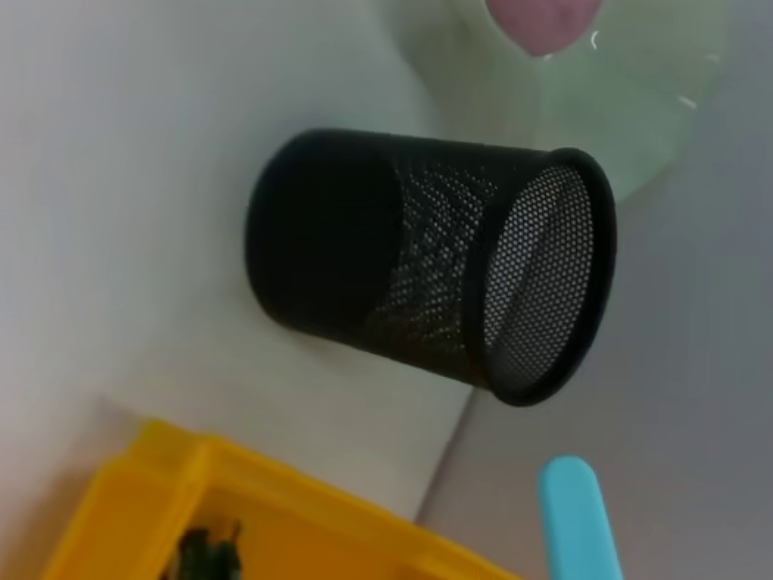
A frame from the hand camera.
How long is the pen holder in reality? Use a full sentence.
In real life, the pen holder is about 12.8 cm long.
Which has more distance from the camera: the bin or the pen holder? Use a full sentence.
When the pen holder and the bin are compared by camera distance, the farther is the bin.
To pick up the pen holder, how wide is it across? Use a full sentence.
The real-world width of the pen holder is close to 7.4 cm.
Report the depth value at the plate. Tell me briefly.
The depth at the plate is 44.3 cm.
